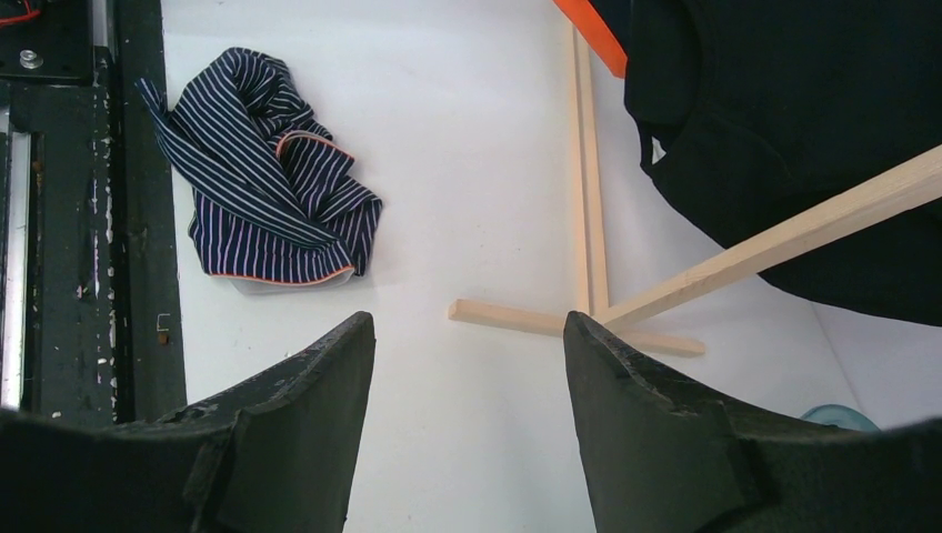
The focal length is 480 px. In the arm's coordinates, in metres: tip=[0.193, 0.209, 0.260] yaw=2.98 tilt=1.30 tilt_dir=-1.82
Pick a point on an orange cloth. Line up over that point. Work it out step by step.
Orange cloth: pixel (613, 60)
Spot straight below the gripper: (368, 408)
Offset right in the picture ~ 0.162 m
Offset up in the picture ~ 0.274 m
Picture right, in the arm's axes = (cos(yaw), sin(yaw)) = (cos(2.98), sin(2.98)) = (-0.987, 0.161)
Picture up, in the arm's axes = (-sin(yaw), cos(yaw)) = (-0.161, -0.987)
Move = offset right * picture right + offset up * picture up = 0.162 * (-0.987, 0.161) + 0.274 * (-0.161, -0.987) = (-0.204, -0.244) m
New position = tip + move = (0.193, 0.209) + (-0.204, -0.244) = (-0.011, -0.035) m
Length of the move = sqrt((-0.204)**2 + (-0.244)**2) = 0.318 m
Lined up to begin with (within 0.02 m)? 0.318 >= 0.02, so no
